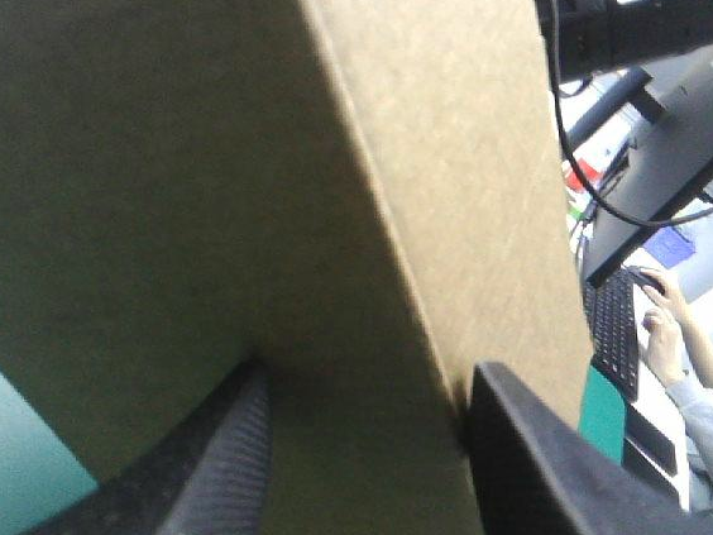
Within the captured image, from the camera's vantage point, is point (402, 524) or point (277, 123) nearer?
point (277, 123)

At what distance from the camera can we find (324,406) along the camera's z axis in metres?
0.122

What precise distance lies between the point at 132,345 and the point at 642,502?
3.80 inches

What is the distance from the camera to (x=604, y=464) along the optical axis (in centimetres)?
8.3

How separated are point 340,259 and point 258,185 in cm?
1.7

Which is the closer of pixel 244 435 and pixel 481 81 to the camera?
pixel 244 435

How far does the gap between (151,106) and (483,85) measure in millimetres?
80

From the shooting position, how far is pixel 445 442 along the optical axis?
0.385 ft

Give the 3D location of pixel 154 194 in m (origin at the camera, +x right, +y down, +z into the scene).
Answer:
(-0.033, -0.012, 0.103)

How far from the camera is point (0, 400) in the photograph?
360 millimetres

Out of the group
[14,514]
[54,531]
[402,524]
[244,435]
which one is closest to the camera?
[54,531]

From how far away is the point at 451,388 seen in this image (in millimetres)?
115

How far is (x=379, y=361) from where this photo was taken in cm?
11.0

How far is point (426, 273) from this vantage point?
4.25 inches

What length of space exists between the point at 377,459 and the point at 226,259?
51 millimetres

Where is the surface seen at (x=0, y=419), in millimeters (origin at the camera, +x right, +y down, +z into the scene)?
(-194, 83, 353)

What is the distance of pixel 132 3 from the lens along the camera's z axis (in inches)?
3.37

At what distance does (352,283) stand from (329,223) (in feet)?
0.038

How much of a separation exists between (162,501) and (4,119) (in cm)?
7.0

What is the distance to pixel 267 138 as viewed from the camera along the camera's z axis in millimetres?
91

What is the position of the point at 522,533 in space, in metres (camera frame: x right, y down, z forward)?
(0.023, 0.037, 0.088)

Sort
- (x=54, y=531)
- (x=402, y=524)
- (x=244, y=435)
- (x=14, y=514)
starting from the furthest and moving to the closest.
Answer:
(x=14, y=514), (x=402, y=524), (x=244, y=435), (x=54, y=531)
